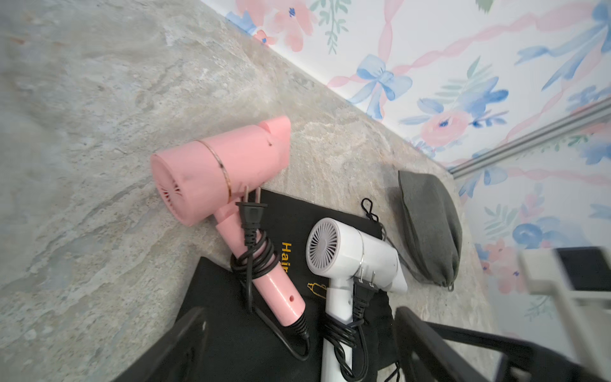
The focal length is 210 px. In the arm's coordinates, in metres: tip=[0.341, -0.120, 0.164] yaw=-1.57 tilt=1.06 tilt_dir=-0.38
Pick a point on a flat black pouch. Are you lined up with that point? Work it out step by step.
Flat black pouch: at (218, 331)
Where the gripper would land if lowered straight down: (216, 314)
Gap right in the picture ≈ 0.004 m
Gap up in the picture ≈ -0.013 m
Picture right, in the arm's axes = (cos(yaw), sin(yaw)) = (cos(-1.57), sin(-1.57)) = (0.001, -1.000)
Picture up, in the arm's axes = (-sin(yaw), cos(yaw)) = (1.000, 0.001)
Move = gap right × picture right + gap up × picture up = 0.004 × (0.001, -1.000) + (-0.013) × (1.000, 0.001) = (-0.013, -0.004) m
Target = tip + move = (0.341, -0.120) + (-0.013, -0.004) = (0.328, -0.124) m
Distance to move = √((-0.013)² + (-0.004)²) = 0.014 m
Lined up (within 0.02 m)? 0.014 < 0.02, so yes
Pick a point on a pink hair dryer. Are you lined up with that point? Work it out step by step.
Pink hair dryer: at (218, 169)
Where the gripper would land if lowered straight down: (216, 314)
Gap right in the picture ≈ -0.033 m
Gap up in the picture ≈ 0.107 m
Picture right, in the arm's axes = (cos(yaw), sin(yaw)) = (cos(-1.57), sin(-1.57)) = (0.001, -1.000)
Picture up, in the arm's axes = (-sin(yaw), cos(yaw)) = (1.000, 0.001)
Move = gap right × picture right + gap up × picture up = -0.033 × (0.001, -1.000) + 0.107 × (1.000, 0.001) = (0.107, 0.033) m
Target = tip + move = (0.341, -0.120) + (0.107, 0.033) = (0.448, -0.087) m
Distance to move = √(0.107² + 0.033²) = 0.112 m
Lined up (within 0.02 m)? 0.112 ≥ 0.02, so no
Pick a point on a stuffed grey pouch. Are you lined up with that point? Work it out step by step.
Stuffed grey pouch: at (430, 225)
Where the gripper would land if lowered straight down: (216, 314)
Gap right in the picture ≈ 0.369 m
Gap up in the picture ≈ 0.142 m
Picture right, in the arm's axes = (cos(yaw), sin(yaw)) = (cos(-1.57), sin(-1.57)) = (0.001, -1.000)
Picture up, in the arm's axes = (-sin(yaw), cos(yaw)) = (1.000, 0.001)
Move = gap right × picture right + gap up × picture up = 0.369 × (0.001, -1.000) + 0.142 × (1.000, 0.001) = (0.142, -0.369) m
Target = tip + move = (0.341, -0.120) + (0.142, -0.369) = (0.483, -0.489) m
Distance to move = √(0.142² + (-0.369)²) = 0.395 m
Lined up (within 0.02 m)? 0.395 ≥ 0.02, so no
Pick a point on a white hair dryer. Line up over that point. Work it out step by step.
White hair dryer: at (353, 254)
Where the gripper would land if lowered straight down: (216, 314)
Gap right in the picture ≈ 0.131 m
Gap up in the picture ≈ 0.057 m
Picture right, in the arm's axes = (cos(yaw), sin(yaw)) = (cos(-1.57), sin(-1.57)) = (0.001, -1.000)
Picture up, in the arm's axes = (-sin(yaw), cos(yaw)) = (1.000, 0.001)
Move = gap right × picture right + gap up × picture up = 0.131 × (0.001, -1.000) + 0.057 × (1.000, 0.001) = (0.057, -0.131) m
Target = tip + move = (0.341, -0.120) + (0.057, -0.131) = (0.398, -0.251) m
Distance to move = √(0.057² + (-0.131)²) = 0.143 m
Lined up to begin with (within 0.02 m)? 0.143 ≥ 0.02, so no
